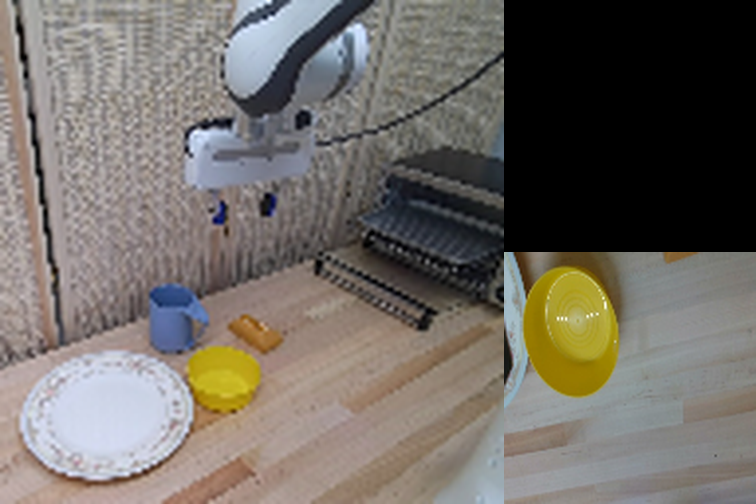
How far is it from the spot at pixel (662, 288) over to the spot at pixel (532, 333)? Use centimeters. Just the number. 17
Can you tell how far the spot at pixel (569, 443) is from the camera? Use centimeters. Just the number. 40
How much distance separates the camera from the spot at pixel (662, 288)? Use centimeters. Just the number. 31
Where along the depth axis is the spot at pixel (727, 349), counting from the camera? Use centimeters. Just the number. 34
Can you tell how far the spot at pixel (532, 333) is from the camera? Use centimeters. Just the number. 30
Between the spot at pixel (540, 331) and the spot at pixel (524, 483), what's closest to the camera? spot at pixel (540, 331)
Give the depth of the spot at pixel (676, 367) relative to the camera. Use centimeters. Just the number. 35
If you stretched a string from the spot at pixel (676, 367) straight to the spot at pixel (727, 349), how long would it be? Use centimeters. Just the number. 7
